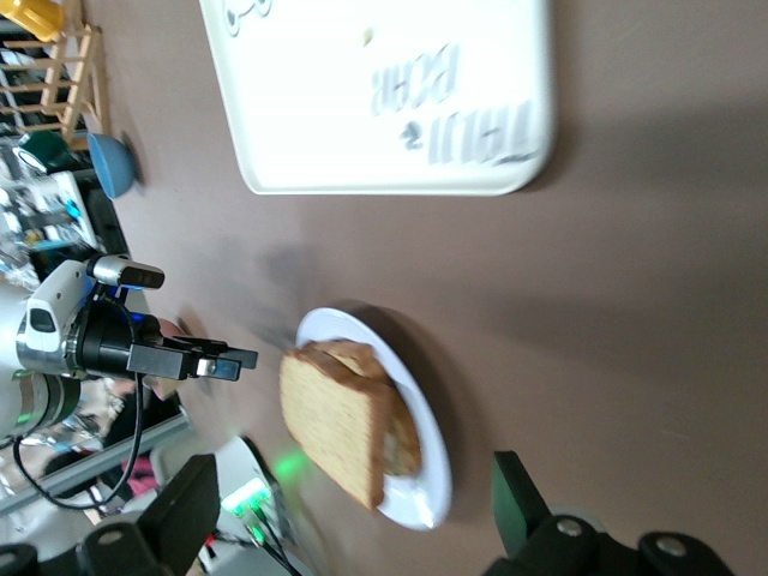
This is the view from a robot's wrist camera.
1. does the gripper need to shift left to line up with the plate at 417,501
No.
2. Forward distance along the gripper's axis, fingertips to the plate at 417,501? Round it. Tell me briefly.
Approx. 9 inches.
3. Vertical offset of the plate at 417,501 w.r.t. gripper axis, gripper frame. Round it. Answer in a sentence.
Nudge it 6 inches down.
